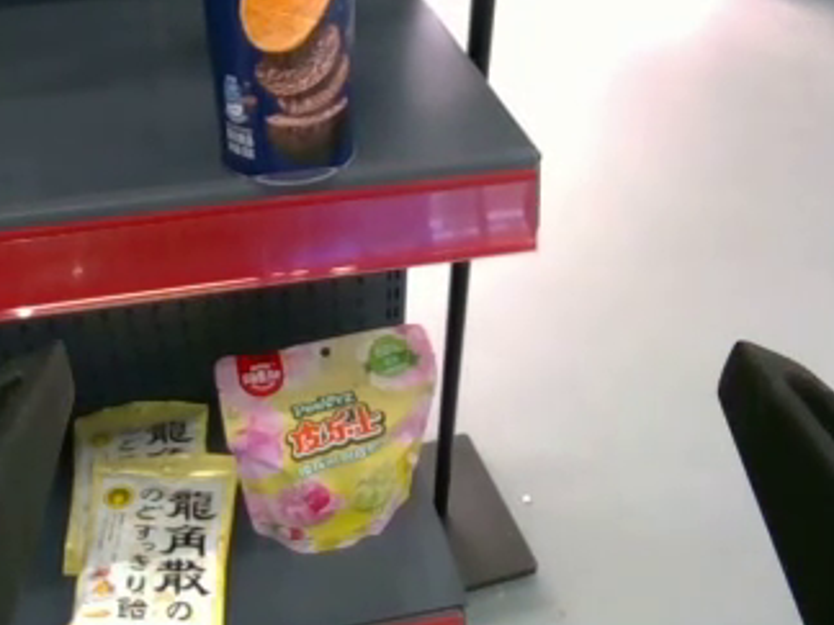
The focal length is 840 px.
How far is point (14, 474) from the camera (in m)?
0.10
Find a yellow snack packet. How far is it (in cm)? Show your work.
Pixel: (150, 597)
Edges: (89, 547), (225, 560)
Apparent size = √((225 - 89)² + (560 - 547)²) = 137 px
Physical size ≈ 11.9 cm
Depth = focal length · physical size / apparent size = 840 · 11.9 / 137 = 73.0 cm
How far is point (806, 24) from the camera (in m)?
2.93
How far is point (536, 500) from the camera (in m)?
1.49
